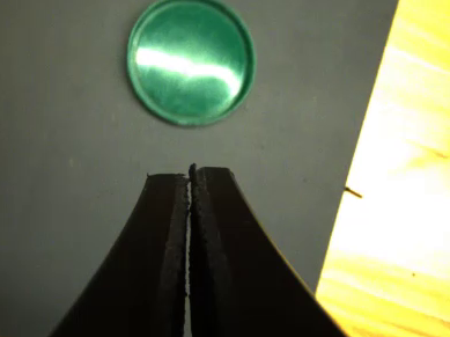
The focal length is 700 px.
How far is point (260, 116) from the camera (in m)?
0.403
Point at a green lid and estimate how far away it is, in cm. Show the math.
Pixel: (190, 48)
Edge pixels: (127, 59), (255, 59)
Apparent size = 255 - 127 = 128 px
True size ≈ 7.2 cm
Depth = focal length × true size / apparent size = 700 × 7.2 / 128 = 39.4 cm
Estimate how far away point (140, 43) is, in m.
0.385
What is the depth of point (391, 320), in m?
0.397
